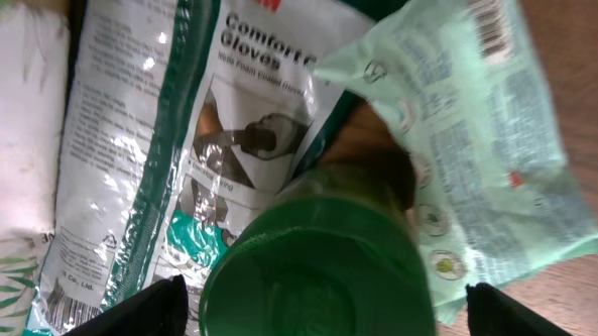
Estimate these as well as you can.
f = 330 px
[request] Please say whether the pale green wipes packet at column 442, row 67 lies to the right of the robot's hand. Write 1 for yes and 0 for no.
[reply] 1
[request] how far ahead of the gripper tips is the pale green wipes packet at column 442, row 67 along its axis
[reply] 42 mm
